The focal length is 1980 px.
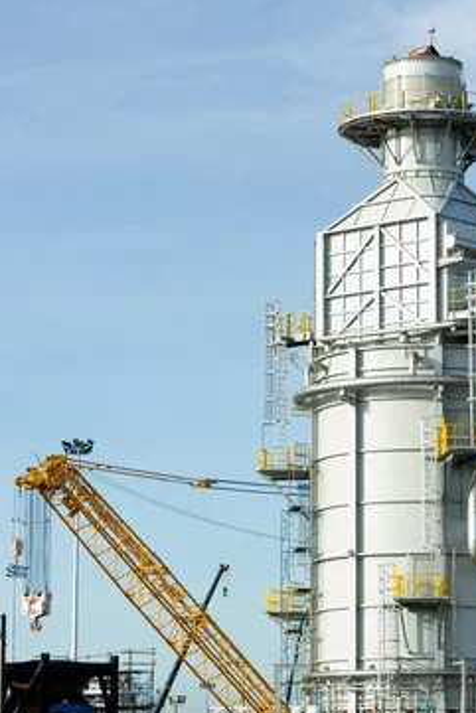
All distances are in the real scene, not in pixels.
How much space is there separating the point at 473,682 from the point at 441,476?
23.2ft

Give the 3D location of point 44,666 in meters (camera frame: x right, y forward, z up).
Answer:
(-6.85, 70.00, -10.97)

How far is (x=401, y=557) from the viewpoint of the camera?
67.6m

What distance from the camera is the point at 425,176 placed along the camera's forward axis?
72496 mm

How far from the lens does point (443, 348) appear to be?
69.2 m

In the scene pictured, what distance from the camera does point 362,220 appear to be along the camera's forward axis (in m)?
71.6

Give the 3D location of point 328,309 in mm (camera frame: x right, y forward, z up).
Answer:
(3305, 72110, 1724)

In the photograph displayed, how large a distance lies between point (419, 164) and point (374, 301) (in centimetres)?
567

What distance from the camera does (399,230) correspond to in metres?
70.6

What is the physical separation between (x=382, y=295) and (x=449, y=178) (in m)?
5.44

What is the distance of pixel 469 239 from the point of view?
69737mm

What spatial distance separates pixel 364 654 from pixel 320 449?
7727 mm

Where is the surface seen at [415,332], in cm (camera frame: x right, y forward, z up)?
(623, 6936, 83)

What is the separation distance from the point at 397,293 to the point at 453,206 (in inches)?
148

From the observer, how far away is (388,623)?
67518 mm

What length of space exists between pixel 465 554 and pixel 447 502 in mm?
1859

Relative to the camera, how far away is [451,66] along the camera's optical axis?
241 ft

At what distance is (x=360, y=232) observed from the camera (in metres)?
71.5
